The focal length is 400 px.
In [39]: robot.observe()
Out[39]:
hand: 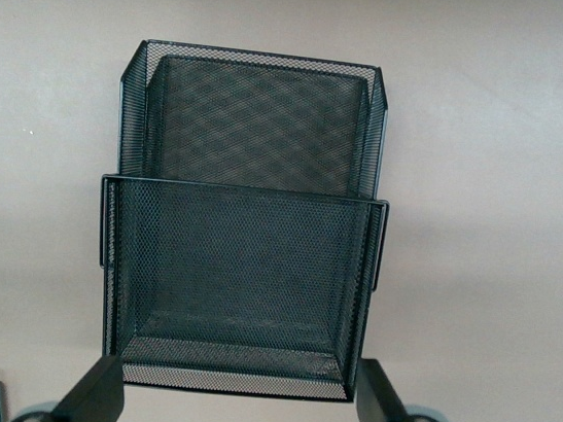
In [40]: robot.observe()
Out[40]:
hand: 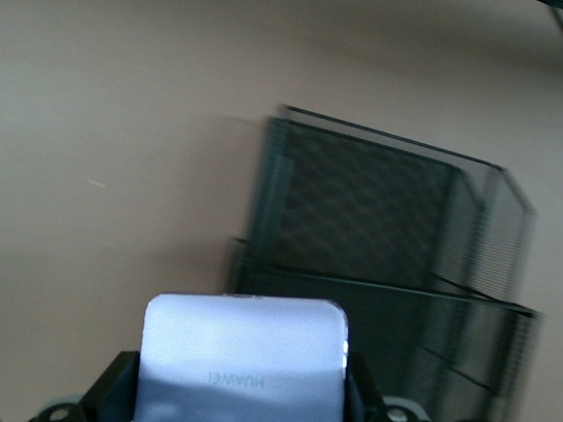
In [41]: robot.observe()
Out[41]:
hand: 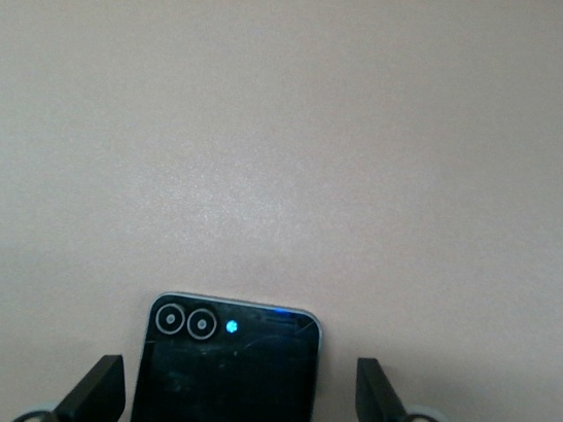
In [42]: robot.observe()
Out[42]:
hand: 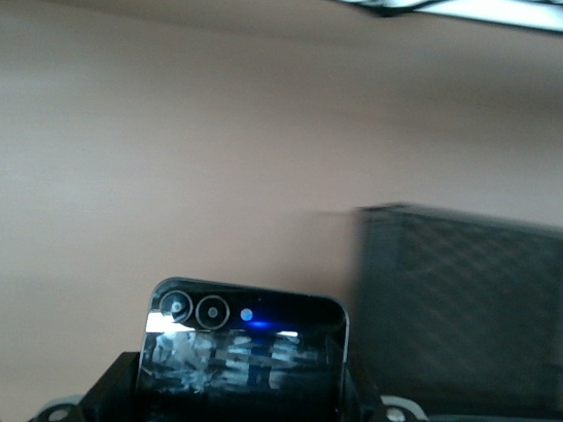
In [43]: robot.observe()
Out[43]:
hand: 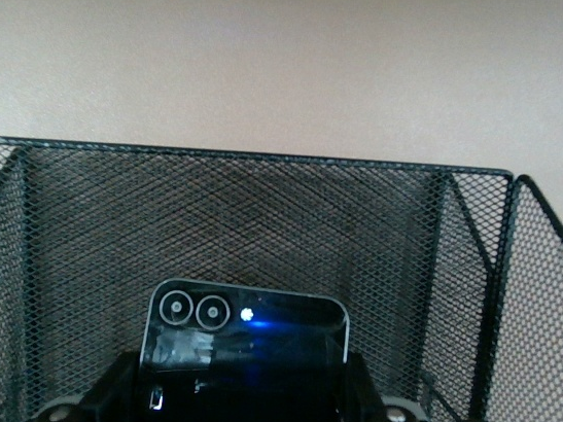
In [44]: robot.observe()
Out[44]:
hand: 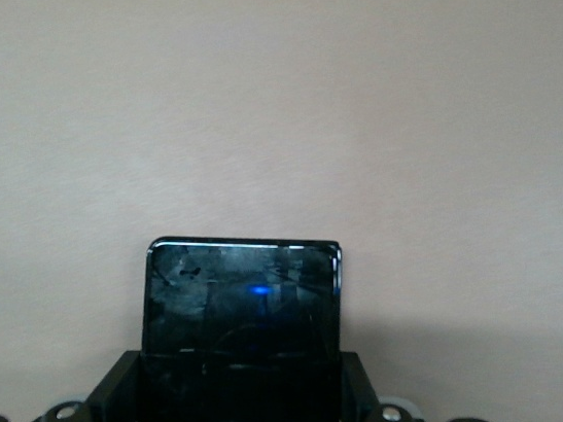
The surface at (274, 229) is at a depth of 16.3 cm.
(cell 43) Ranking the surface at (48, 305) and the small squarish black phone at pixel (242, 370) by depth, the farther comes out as the surface at (48, 305).
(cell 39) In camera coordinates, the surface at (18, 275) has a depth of 50.4 cm.
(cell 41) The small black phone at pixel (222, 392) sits 16.1 cm from the camera.
